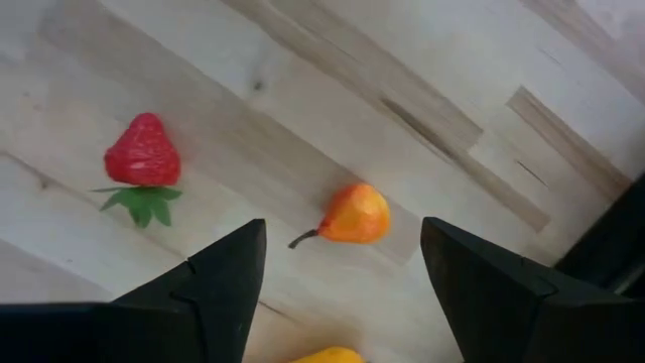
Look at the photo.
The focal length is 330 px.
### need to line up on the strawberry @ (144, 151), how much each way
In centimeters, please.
8.8 cm left, then 1.6 cm up

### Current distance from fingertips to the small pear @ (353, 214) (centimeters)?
4.5 cm

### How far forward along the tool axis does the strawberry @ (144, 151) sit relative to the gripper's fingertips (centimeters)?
4.3 cm

